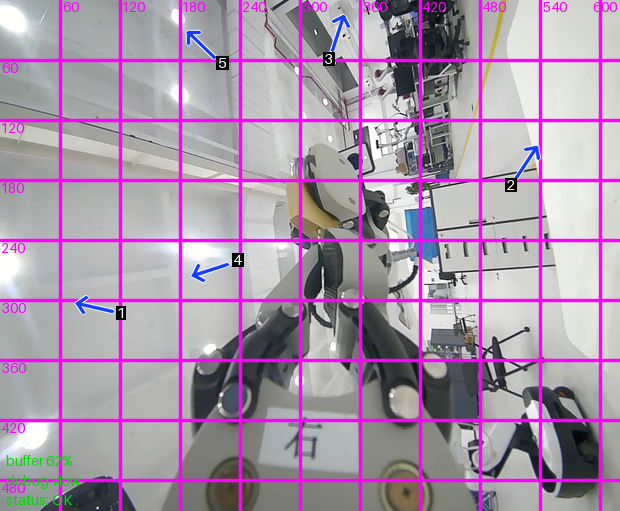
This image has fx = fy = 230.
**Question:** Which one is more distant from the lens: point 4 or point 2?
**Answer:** I'd go with point 4.

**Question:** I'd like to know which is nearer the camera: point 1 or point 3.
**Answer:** Point 1, it seems.

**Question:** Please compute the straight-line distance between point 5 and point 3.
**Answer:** Roughly 12.8ft in a straight line.

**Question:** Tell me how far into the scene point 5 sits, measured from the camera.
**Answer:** 12.2ft or so.

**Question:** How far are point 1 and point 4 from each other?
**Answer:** That's roughly 5.0ft.

